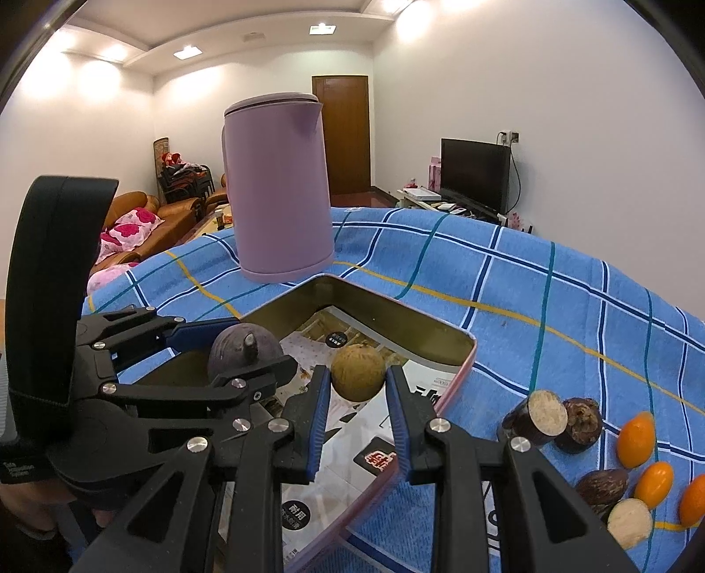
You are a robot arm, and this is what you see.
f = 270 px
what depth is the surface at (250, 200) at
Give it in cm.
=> ~28.2 cm
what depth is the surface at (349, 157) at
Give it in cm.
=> ~385.0 cm
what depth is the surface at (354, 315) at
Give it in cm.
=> ~24.5 cm
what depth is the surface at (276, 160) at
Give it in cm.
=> ~25.5 cm
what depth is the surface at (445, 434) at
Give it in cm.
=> ~7.3 cm
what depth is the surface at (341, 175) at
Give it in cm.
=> ~398.3 cm
